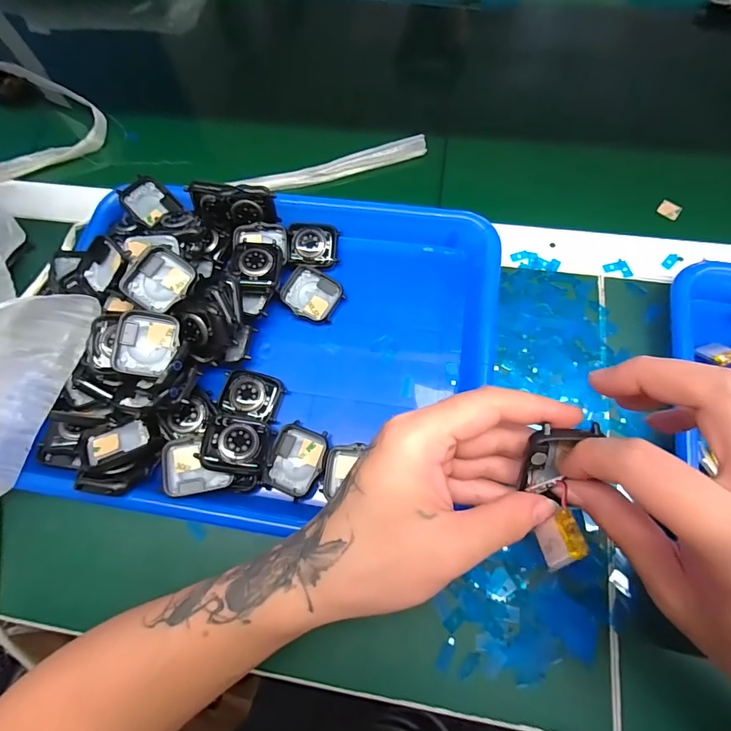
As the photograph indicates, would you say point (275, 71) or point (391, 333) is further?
point (275, 71)

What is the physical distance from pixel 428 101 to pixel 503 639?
3.806ft

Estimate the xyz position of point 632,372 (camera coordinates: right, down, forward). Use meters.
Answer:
(0.110, 0.002, 0.175)

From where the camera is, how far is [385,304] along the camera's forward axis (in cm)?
33.5

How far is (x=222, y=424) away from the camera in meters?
0.284

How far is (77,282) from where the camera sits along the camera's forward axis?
32.0cm

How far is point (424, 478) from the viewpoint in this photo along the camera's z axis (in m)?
0.184

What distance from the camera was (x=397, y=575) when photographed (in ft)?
0.587

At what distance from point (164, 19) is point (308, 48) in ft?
6.354

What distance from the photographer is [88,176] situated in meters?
0.424

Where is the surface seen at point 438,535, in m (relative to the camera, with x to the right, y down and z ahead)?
(0.031, 0.072, 0.183)

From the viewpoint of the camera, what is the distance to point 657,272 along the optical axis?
330mm

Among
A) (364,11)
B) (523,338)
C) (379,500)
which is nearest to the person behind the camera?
(379,500)

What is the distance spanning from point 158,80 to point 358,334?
223.2cm

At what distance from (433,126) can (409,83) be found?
0.123m

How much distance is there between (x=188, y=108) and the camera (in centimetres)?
208.0

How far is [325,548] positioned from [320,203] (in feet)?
0.853

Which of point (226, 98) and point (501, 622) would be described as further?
point (226, 98)

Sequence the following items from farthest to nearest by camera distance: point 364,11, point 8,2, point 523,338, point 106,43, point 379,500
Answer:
point 364,11, point 106,43, point 8,2, point 523,338, point 379,500

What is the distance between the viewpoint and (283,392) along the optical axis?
31.3 centimetres

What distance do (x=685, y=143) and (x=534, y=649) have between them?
3.946 feet

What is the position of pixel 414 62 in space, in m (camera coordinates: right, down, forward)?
(0.116, -0.723, 0.981)

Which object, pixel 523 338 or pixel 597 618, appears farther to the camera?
pixel 523 338
